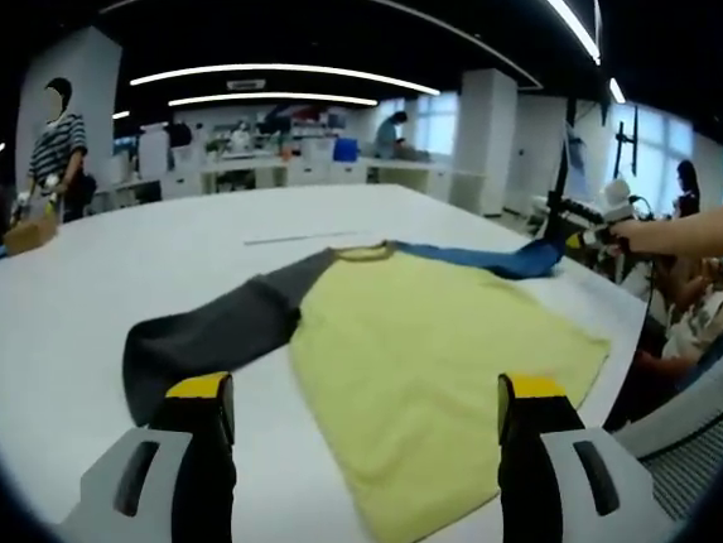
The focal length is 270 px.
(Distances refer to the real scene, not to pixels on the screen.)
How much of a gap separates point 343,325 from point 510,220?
4.418 m

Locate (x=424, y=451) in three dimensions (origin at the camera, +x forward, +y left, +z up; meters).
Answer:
(0.163, -0.046, -0.134)

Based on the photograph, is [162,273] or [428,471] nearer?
[428,471]

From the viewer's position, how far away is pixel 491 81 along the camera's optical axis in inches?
117.93

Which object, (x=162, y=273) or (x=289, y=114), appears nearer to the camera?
(x=162, y=273)

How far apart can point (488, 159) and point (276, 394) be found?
428.7 cm

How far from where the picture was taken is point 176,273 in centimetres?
37.6

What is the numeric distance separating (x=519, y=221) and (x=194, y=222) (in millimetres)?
4410

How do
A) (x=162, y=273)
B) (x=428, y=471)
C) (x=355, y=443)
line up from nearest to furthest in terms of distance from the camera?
(x=428, y=471) → (x=355, y=443) → (x=162, y=273)

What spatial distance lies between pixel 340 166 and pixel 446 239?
2117 millimetres

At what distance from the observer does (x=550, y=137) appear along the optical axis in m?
3.113

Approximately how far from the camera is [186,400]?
0.247ft

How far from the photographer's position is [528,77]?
2.776 m

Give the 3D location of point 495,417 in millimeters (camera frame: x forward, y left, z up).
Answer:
(186, -115, -127)

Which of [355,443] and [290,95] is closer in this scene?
[355,443]

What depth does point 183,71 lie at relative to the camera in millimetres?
2678

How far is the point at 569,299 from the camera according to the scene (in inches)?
14.47

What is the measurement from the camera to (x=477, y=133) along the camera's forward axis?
3544 mm

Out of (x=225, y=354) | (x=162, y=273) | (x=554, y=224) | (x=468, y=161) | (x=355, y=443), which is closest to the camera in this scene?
(x=355, y=443)

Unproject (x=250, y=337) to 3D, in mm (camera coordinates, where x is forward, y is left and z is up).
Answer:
(262, 118, -71)

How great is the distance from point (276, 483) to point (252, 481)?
0.017 metres

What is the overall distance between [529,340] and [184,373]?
0.382m

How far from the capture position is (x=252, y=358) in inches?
9.46
